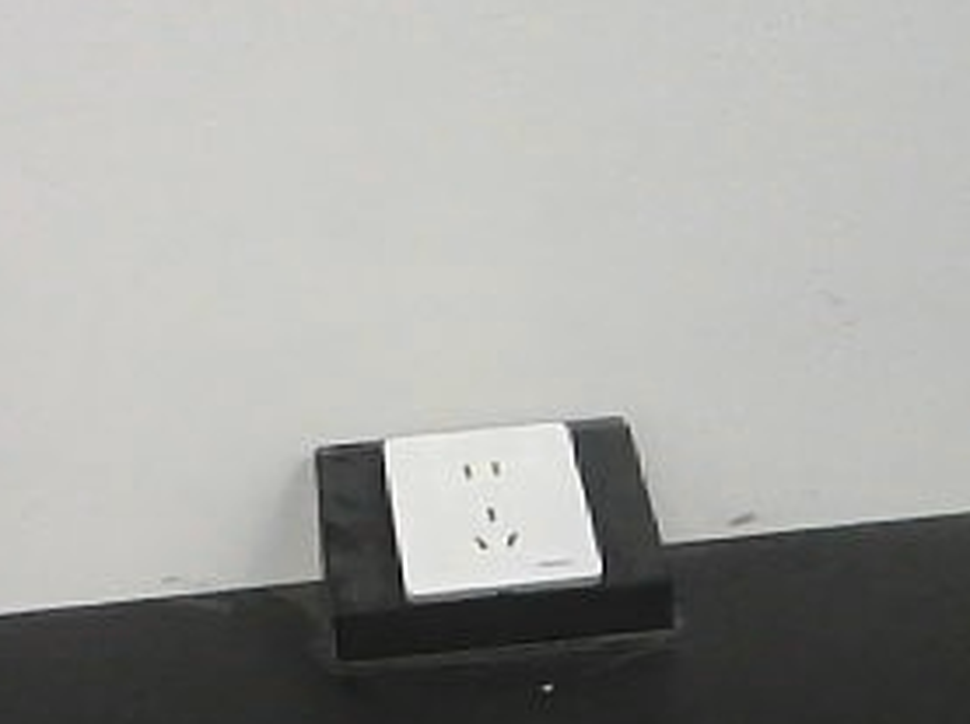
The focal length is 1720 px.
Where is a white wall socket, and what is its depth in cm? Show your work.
Position in the image: (485, 501)
Edge pixels: (394, 521), (586, 500)
Span in the image = √((586 − 394)² + (521 − 500)²) = 193 px
Real span ≈ 8.5 cm
Depth = focal length × real span / span in the image = 1720 × 8.5 / 193 = 75.8 cm
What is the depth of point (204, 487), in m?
0.808
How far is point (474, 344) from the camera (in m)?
0.790
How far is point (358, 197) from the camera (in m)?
0.760
